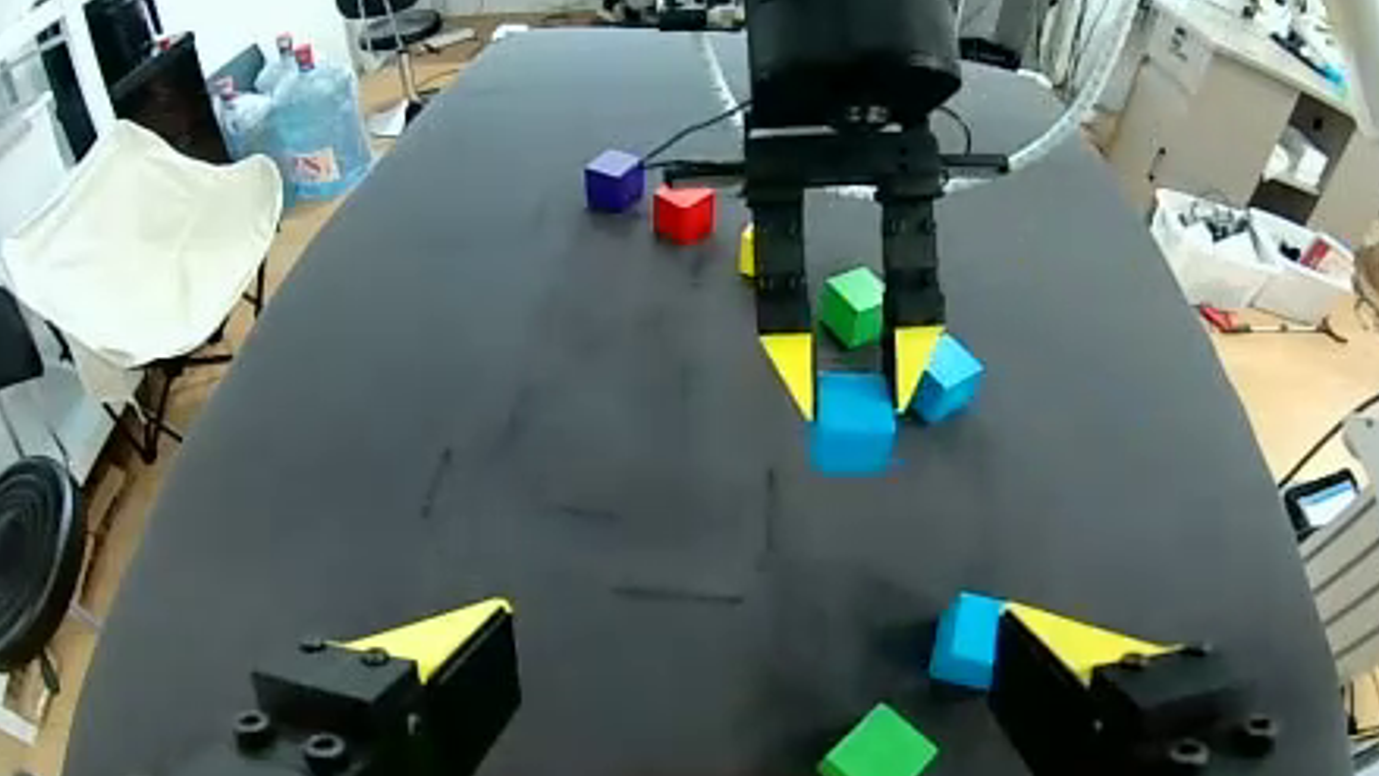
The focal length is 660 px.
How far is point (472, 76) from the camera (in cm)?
61.7
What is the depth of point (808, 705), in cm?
24.4
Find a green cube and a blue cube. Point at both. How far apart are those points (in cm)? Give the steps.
Green cube: pixel (881, 758), depth ~ 20.5 cm
Blue cube: pixel (950, 388), depth ~ 33.0 cm
Offset in the image plane ~ 14.1 cm
Depth offset = 33.0 - 20.5 = 12.5 cm
Distance = sqrt(offset in the image plane**2 + depth offset**2) = sqrt(14.1**2 + 12.5**2) = 18.8 cm
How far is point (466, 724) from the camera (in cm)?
8.1
